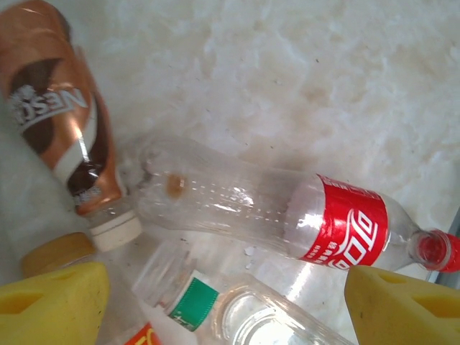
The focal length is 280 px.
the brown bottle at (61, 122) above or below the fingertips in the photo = above
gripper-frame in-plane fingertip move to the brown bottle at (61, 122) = 3.9 in left, 1.0 in up
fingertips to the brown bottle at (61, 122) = 5.5 in
